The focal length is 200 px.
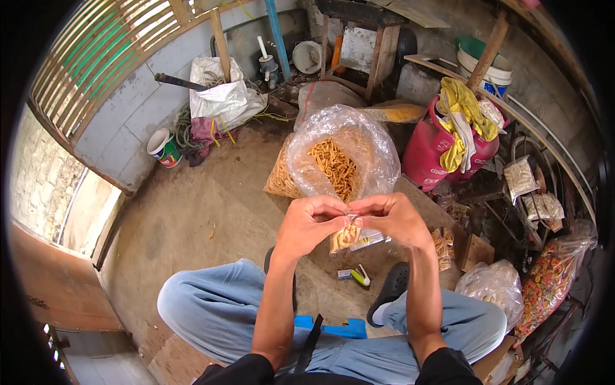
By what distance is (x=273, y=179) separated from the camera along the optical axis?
30.63 inches

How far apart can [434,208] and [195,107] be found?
129.8cm

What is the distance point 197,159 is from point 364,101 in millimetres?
944

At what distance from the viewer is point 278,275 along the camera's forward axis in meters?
0.28

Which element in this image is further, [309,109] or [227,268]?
[309,109]

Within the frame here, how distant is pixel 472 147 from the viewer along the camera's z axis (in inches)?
19.20

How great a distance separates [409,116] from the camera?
65.8 cm

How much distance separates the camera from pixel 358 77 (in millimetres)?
1309

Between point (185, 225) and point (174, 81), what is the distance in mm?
677

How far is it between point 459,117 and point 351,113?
1.190 ft

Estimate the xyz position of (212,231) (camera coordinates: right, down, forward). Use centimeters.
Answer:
(-44.8, 14.3, 81.2)

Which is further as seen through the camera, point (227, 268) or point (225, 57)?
point (225, 57)

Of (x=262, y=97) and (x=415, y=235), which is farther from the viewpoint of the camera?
(x=262, y=97)

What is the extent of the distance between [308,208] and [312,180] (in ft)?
0.98

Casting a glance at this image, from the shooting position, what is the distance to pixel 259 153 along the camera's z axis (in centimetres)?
94.6

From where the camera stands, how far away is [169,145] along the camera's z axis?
86.8 cm

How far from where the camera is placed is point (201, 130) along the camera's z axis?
87.2cm

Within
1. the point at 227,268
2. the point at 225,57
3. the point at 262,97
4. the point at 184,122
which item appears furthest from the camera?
the point at 262,97

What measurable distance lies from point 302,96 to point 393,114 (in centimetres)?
44.5

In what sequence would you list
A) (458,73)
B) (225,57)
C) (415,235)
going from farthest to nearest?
(225,57), (458,73), (415,235)

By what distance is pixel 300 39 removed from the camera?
1226mm

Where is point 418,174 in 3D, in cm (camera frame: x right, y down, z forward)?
(45.5, -10.8, 73.3)

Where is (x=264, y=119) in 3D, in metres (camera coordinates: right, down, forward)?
(-0.258, -0.452, 1.025)
